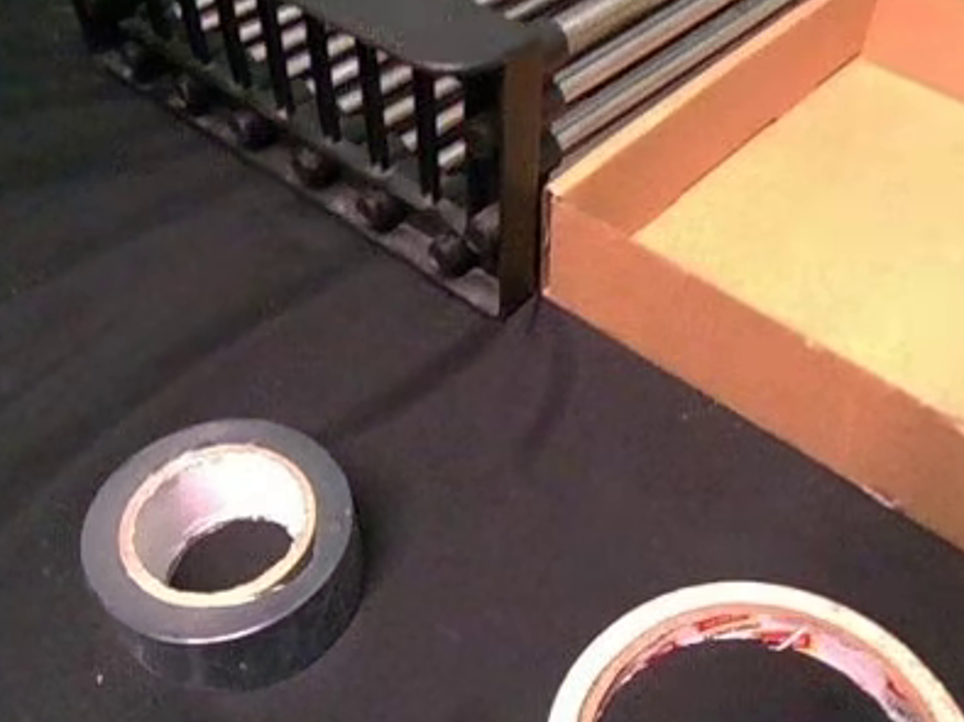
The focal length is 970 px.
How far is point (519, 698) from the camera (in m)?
0.213
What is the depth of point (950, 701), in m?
0.207
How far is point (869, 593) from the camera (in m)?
0.232
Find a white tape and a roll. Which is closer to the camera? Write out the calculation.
White tape: at (786, 617), depth ≈ 22.2 cm
Roll: at (248, 635), depth ≈ 19.5 cm
Depths: 19.5 < 22.2
Closer to the camera: roll
